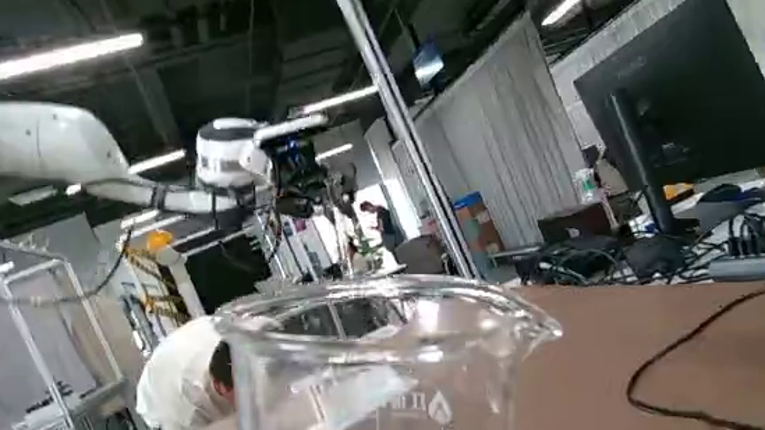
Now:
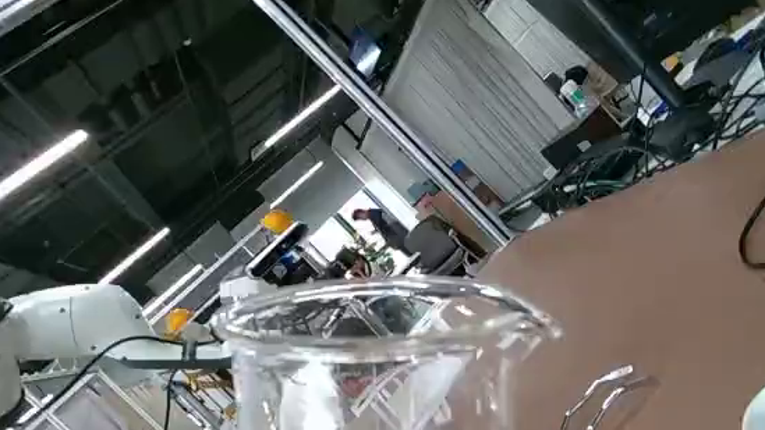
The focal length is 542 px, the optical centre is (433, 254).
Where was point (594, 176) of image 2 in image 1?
[568, 264]
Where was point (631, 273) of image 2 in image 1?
[549, 364]
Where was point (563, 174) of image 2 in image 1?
[545, 251]
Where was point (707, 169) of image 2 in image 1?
[652, 299]
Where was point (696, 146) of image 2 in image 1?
[656, 275]
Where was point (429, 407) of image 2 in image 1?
moved
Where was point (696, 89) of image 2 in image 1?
[685, 222]
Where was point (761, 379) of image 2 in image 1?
out of view
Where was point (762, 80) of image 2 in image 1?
[727, 241]
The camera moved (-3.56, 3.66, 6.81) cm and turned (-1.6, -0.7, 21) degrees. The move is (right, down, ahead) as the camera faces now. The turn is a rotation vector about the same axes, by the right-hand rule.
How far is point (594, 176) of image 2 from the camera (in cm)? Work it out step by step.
In image 1: (568, 264)
Lens distortion: small
Corrected for the turn = (568, 264) rotated by (1.6, 0.7, -21) degrees = (567, 199)
Parallax in x = 567 - 594 = -27 px
Pixels from centre = 567 - 433 = 134 px
Depth = (focal length * move right - pixels from centre * move ahead) / parallax = (542 * (-3.56) - 134 * 6.81) / (-27) = (-1929.52 - 912.54) / (-27) = -2842.06 / (-27) = 105.3 cm
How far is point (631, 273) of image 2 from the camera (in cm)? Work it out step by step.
In image 1: (549, 364)
Lens distortion: small
Corrected for the turn = (549, 364) rotated by (1.6, 0.7, -21) degrees = (584, 299)
Parallax in x = 584 - 631 = -47 px
Pixels from centre = 584 - 433 = 151 px
Depth = (focal length * move right - pixels from centre * move ahead) / parallax = (542 * (-3.56) - 151 * 6.81) / (-47) = (-1929.52 - 1028.31) / (-47) = -2957.83 / (-47) = 62.9 cm
